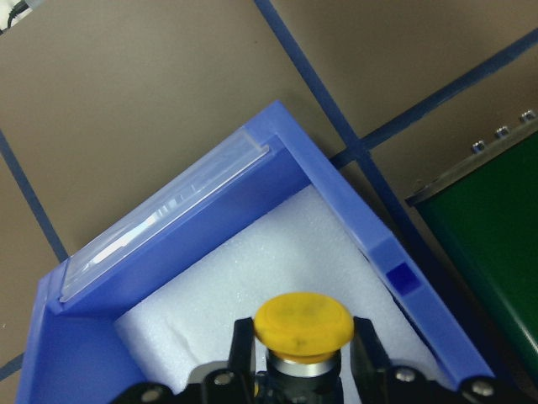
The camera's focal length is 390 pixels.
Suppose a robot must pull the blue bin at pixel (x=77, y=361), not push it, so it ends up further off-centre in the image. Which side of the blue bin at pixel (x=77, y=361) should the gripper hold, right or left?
Left.
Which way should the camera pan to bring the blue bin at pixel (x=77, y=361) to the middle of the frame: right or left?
Left.
